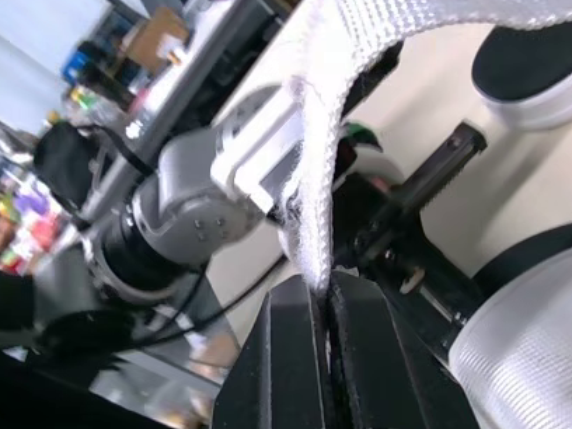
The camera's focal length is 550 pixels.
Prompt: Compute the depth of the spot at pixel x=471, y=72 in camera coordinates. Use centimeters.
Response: Maybe 31.0 cm.

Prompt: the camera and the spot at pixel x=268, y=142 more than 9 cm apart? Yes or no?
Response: Yes

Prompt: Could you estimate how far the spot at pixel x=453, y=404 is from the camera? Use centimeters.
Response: Close to 6.3 cm.

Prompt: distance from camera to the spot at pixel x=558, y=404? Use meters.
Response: Maybe 0.144 m.

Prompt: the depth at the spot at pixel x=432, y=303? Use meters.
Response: I'd estimate 0.214 m.

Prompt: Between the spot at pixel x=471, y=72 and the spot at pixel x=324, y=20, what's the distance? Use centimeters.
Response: roughly 23.5 cm

